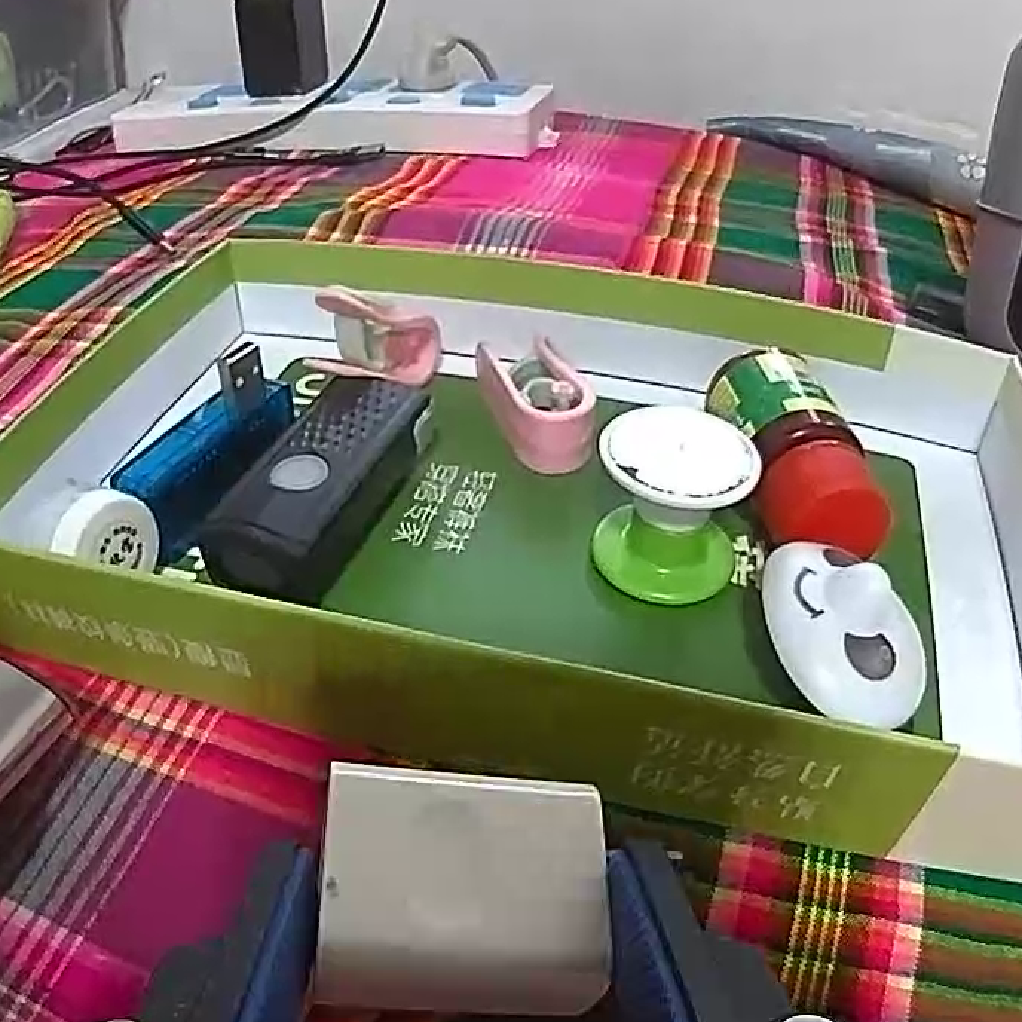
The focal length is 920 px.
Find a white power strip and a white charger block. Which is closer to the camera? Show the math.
White power strip: pixel (477, 118), depth ≈ 40.4 cm
White charger block: pixel (461, 889), depth ≈ 11.5 cm
Depths: 11.5 < 40.4
Closer: white charger block
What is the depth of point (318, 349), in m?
0.272
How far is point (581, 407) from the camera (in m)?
0.216
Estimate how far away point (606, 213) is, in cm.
36.1
